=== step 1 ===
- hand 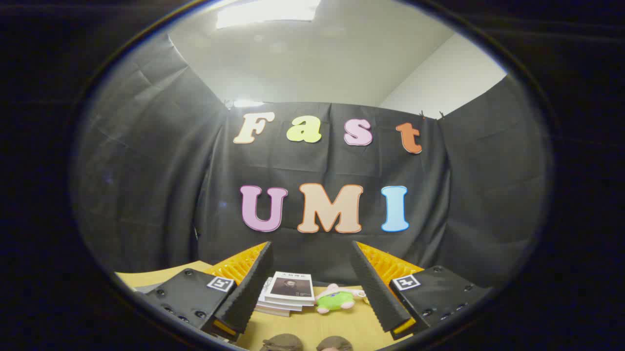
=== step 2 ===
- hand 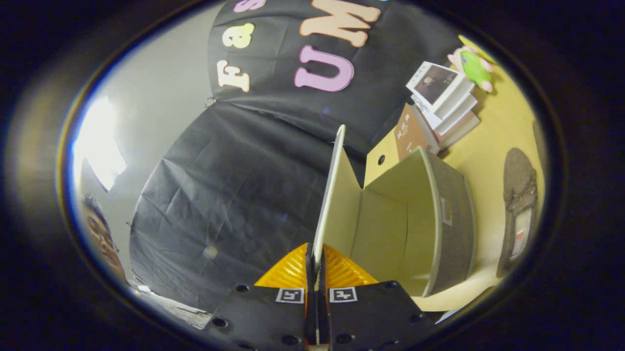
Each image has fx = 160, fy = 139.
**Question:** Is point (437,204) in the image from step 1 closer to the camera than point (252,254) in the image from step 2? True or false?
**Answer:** false

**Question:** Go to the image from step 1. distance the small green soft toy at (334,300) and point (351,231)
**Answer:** 49.3 centimeters

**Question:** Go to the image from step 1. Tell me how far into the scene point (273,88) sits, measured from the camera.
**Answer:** 201.2 centimeters

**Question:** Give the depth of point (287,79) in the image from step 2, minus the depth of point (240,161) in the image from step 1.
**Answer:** -29.5 centimeters

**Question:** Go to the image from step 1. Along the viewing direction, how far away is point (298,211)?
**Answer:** 92.1 centimeters

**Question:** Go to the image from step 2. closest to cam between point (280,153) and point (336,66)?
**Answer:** point (336,66)

